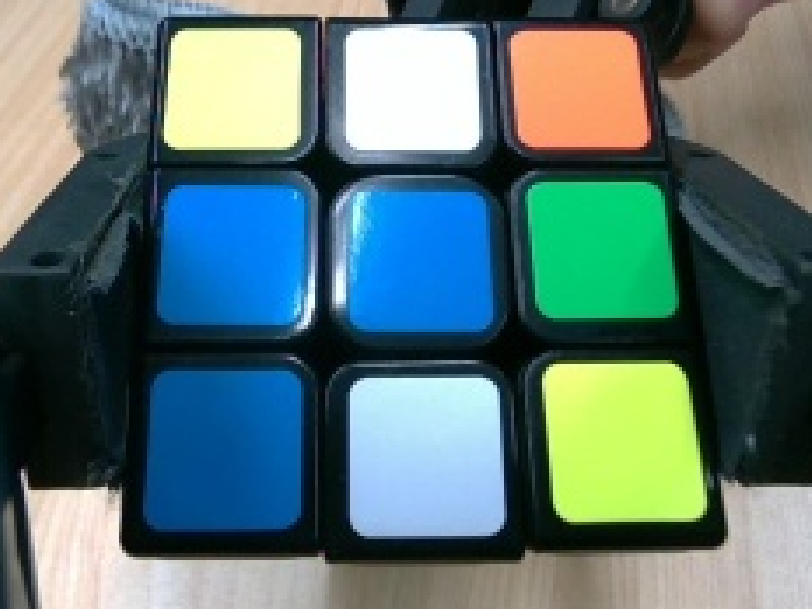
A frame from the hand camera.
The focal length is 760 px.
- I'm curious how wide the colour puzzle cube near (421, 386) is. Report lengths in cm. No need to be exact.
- Roughly 6 cm.
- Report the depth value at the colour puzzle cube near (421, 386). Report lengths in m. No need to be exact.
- Roughly 0.08 m.
